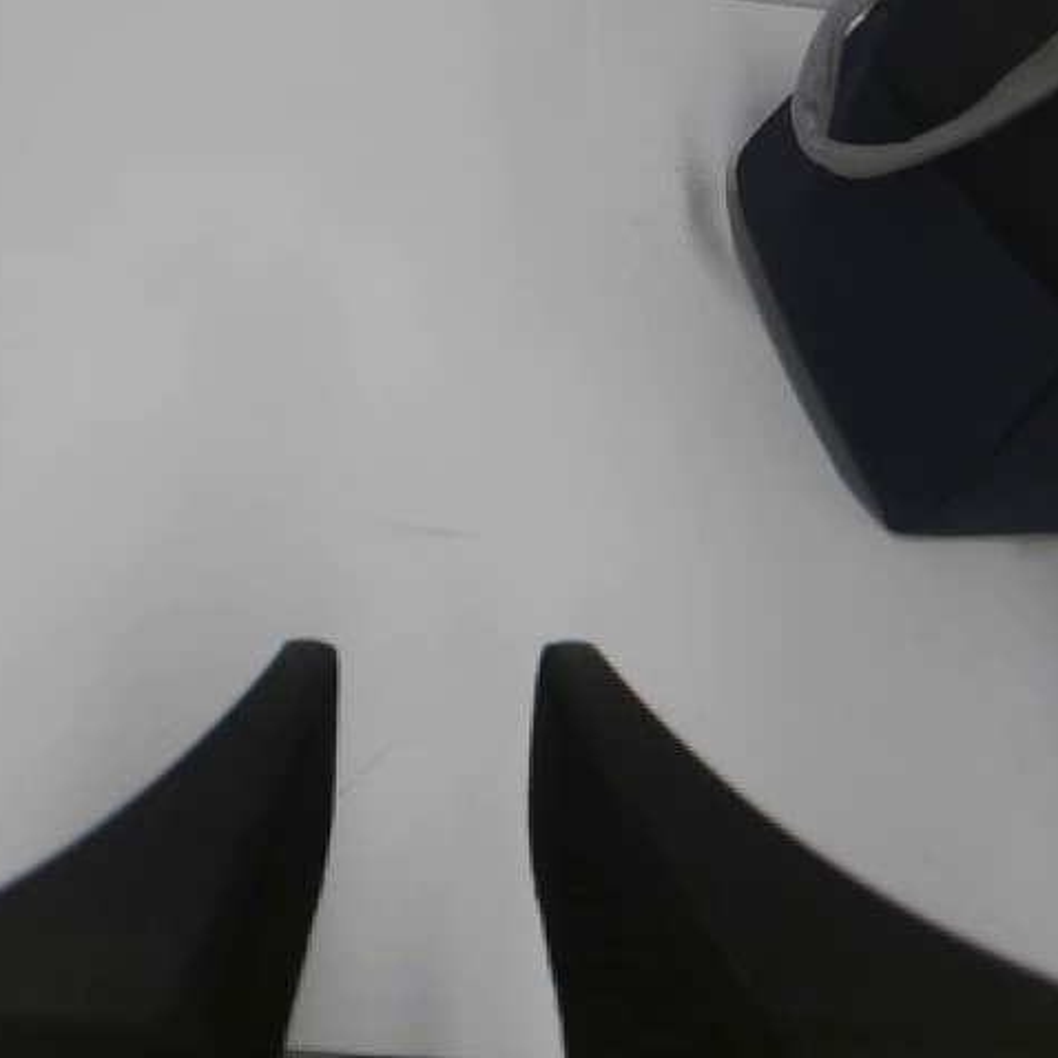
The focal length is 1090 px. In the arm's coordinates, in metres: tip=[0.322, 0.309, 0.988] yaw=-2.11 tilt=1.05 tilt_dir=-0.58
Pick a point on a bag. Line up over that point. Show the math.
Bag: at (946, 251)
Where the gripper would land: below the picture
Error right in the picture: about 0.191 m
Error up in the picture: about 0.271 m
Picture right, in the arm's axes = (cos(yaw), sin(yaw)) = (cos(-2.11), sin(-2.11)) = (-0.513, -0.858)
Picture up, in the arm's axes = (-sin(yaw), cos(yaw)) = (0.858, -0.513)
Move = error right * picture right + error up * picture up = 0.191 * (-0.513, -0.858) + 0.271 * (0.858, -0.513) = (0.135, -0.303) m
Goal = tip + move = (0.322, 0.309) + (0.135, -0.303) = (0.457, 0.006) m
Length of the move = sqrt(0.135^2 + (-0.303)^2) = 0.332 m
Lined up before the move (within 0.02 m)? 0.332 >= 0.02, so no
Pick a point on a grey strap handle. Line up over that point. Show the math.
Grey strap handle: at (917, 151)
Where the gripper would land: below the picture
Error right in the picture: about 0.181 m
Error up in the picture: about 0.302 m
Picture right, in the arm's axes = (cos(yaw), sin(yaw)) = (cos(-2.11), sin(-2.11)) = (-0.513, -0.858)
Picture up, in the arm's axes = (-sin(yaw), cos(yaw)) = (0.858, -0.513)
Move = error right * picture right + error up * picture up = 0.181 * (-0.513, -0.858) + 0.302 * (0.858, -0.513) = (0.166, -0.310) m
Goal = tip + move = (0.322, 0.309) + (0.166, -0.310) = (0.488, -0.001) m
Length of the move = sqrt(0.166^2 + (-0.310)^2) = 0.352 m
Lined up before the move (within 0.02 m)? 0.352 >= 0.02, so no
